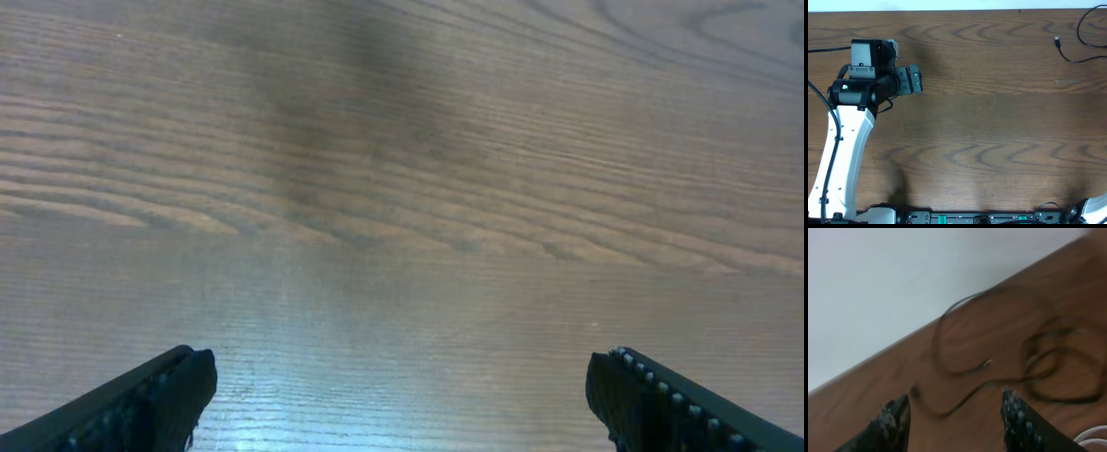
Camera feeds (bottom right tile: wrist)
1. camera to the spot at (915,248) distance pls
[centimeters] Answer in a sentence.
Relative to the camera, the spot at (915,248) sits at a depth of 35.2 centimeters.
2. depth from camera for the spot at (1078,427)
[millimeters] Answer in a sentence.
The spot at (1078,427) lies at roughly 352 millimeters from the camera.
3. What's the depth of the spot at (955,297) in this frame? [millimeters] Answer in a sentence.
The camera is separated from the spot at (955,297) by 499 millimeters.
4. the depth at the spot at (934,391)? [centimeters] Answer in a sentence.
The z-distance from the camera to the spot at (934,391) is 46.6 centimeters.
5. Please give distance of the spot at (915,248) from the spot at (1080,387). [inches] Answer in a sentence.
The Euclidean distance from the spot at (915,248) to the spot at (1080,387) measures 15.2 inches.
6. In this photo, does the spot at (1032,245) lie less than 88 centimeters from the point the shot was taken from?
yep
